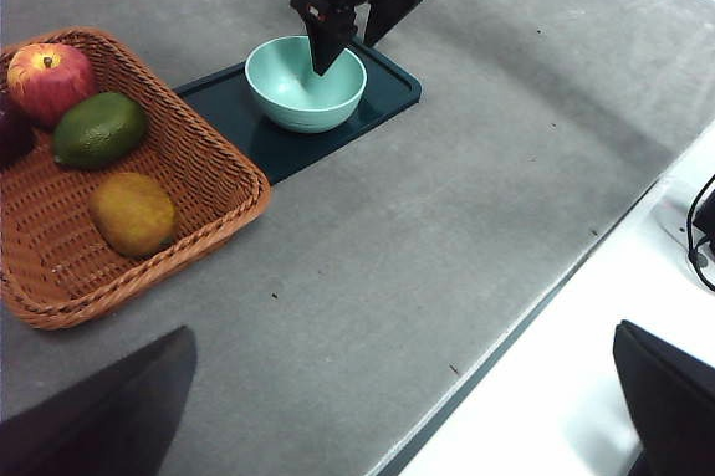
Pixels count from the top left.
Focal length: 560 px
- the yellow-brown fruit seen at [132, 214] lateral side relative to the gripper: left
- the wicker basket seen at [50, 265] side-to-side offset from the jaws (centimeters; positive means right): -27.7
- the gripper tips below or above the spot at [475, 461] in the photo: above
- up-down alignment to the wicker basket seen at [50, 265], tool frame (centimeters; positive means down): 12.8
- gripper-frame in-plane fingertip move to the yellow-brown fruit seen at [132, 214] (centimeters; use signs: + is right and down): [-20.9, 8.7]
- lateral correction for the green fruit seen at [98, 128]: left
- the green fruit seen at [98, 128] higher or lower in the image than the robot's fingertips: higher
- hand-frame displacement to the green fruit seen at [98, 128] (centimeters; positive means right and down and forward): [-26.0, 3.7, 36.4]
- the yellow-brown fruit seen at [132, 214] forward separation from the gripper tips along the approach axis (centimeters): 29.4
